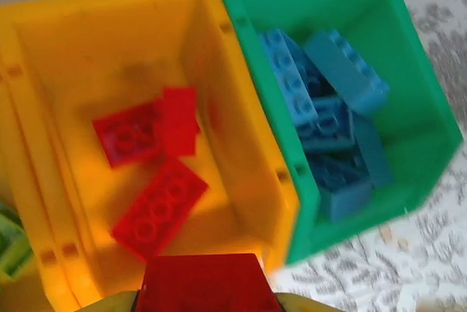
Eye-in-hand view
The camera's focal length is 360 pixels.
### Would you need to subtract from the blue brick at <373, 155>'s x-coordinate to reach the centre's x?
Yes.

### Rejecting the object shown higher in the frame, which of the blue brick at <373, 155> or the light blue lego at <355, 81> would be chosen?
The blue brick.

